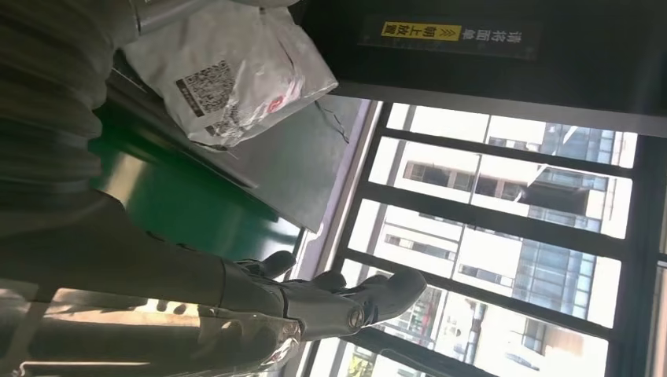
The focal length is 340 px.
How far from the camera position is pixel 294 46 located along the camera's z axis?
0.301 m

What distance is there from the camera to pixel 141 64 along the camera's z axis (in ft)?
0.780

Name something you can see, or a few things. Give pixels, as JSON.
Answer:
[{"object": "package", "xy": [237, 74]}]
